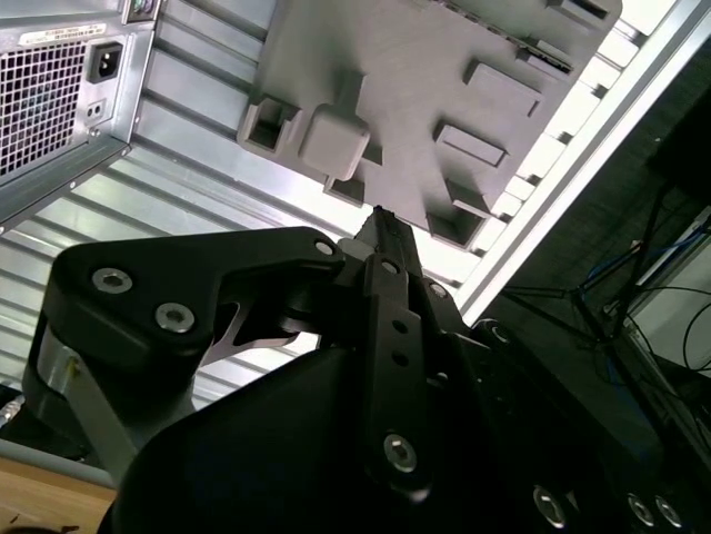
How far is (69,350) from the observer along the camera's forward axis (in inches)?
2.92

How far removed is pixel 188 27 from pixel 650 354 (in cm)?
133.9

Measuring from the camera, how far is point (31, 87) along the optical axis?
0.232 meters

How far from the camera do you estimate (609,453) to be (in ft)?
0.283

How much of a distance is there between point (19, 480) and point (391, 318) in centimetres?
103.8

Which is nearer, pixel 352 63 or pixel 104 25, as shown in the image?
pixel 104 25

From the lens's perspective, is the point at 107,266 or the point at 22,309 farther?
the point at 22,309

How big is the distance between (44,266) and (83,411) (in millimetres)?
443

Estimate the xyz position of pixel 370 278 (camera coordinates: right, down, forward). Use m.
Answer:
(0.004, 0.004, 0.114)

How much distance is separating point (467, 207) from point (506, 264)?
0.343 ft

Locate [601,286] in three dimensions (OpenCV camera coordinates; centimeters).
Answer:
(77.7, 6.9, 137.3)

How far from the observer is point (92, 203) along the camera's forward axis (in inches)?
15.49

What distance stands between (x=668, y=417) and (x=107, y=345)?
134.8 cm

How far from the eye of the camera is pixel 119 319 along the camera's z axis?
0.228 ft

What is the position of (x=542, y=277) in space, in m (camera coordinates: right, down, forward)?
(0.595, 0.042, 1.384)

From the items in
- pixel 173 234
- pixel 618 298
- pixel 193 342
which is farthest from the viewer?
pixel 618 298

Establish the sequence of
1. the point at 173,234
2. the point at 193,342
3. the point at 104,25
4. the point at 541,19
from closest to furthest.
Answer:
the point at 193,342 < the point at 104,25 < the point at 541,19 < the point at 173,234

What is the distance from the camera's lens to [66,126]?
0.284m

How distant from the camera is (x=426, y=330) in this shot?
11.0cm

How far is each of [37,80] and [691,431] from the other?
132.3 cm

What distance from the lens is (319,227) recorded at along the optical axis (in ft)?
1.309

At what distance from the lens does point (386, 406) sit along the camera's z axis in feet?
0.234
